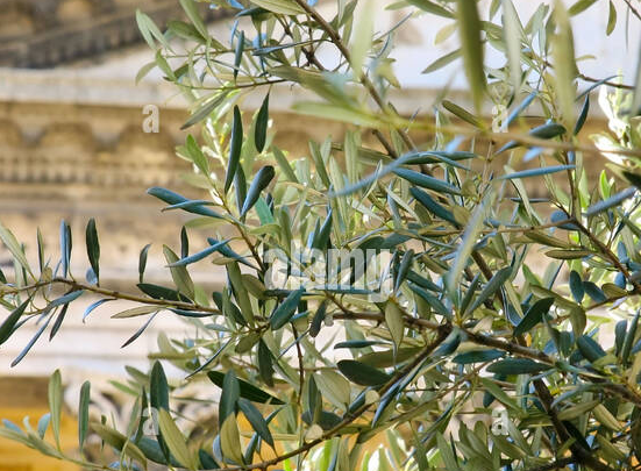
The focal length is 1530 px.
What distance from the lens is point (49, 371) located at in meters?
8.96

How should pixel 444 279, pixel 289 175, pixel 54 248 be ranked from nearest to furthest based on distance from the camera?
1. pixel 444 279
2. pixel 289 175
3. pixel 54 248

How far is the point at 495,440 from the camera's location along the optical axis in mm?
1647

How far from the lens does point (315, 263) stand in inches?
61.4

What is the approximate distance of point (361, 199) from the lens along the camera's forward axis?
1759 mm

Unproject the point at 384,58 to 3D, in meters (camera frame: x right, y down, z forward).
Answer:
(0.06, -0.16, 1.42)

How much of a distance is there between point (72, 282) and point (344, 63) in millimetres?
674

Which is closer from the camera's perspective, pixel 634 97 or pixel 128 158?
pixel 634 97

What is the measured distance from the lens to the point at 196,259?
1.52 meters

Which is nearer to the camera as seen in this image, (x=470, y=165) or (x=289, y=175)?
(x=470, y=165)

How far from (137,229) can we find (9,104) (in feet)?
3.49

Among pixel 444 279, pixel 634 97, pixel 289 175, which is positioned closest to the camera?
pixel 634 97

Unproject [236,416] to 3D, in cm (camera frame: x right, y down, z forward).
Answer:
(-8, 17, 141)

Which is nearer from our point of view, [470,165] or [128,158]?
[470,165]

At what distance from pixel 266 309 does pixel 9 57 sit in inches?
319

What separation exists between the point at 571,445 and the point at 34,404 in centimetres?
815

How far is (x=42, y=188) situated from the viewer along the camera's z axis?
916 centimetres

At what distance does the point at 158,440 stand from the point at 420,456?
323mm

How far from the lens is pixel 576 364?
1.57 meters

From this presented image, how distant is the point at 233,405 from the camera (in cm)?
137

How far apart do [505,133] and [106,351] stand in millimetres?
8645

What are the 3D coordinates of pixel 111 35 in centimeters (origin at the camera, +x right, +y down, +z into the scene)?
(-129, -123, 951)

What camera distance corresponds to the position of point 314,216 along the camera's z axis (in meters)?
1.76
